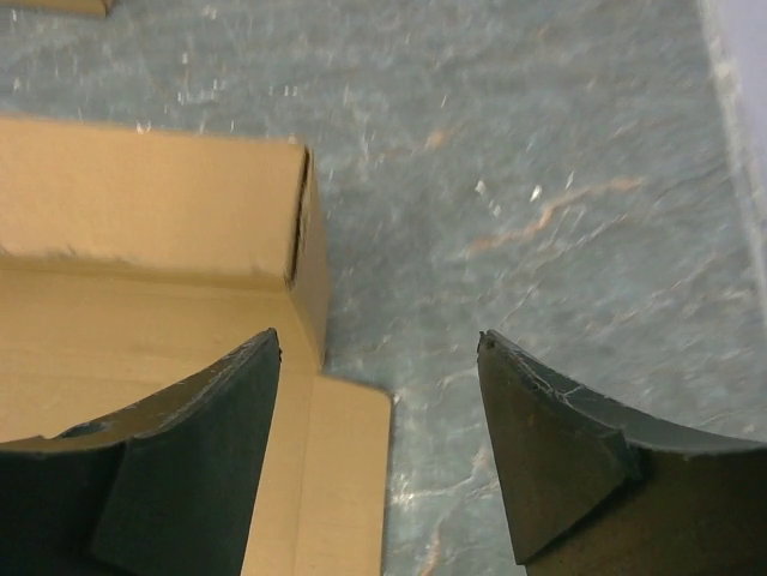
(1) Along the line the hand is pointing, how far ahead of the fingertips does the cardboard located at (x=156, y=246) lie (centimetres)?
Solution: The axial distance from the jaws to the cardboard located at (x=156, y=246) is 3.8 cm.
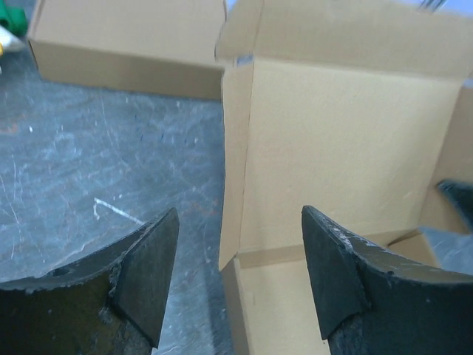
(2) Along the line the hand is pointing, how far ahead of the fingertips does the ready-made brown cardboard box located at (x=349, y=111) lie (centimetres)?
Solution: The axial distance from the jaws to the ready-made brown cardboard box located at (x=349, y=111) is 14.7 cm.
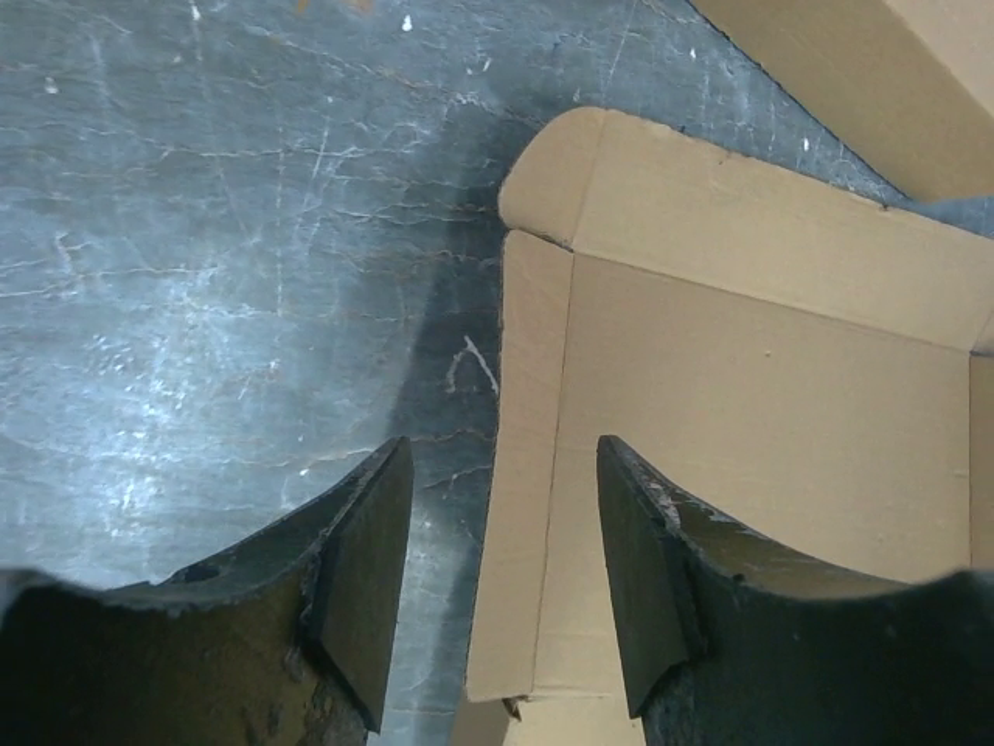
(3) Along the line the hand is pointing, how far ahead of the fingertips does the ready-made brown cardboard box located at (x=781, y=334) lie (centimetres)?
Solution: The axial distance from the jaws to the ready-made brown cardboard box located at (x=781, y=334) is 12.5 cm.
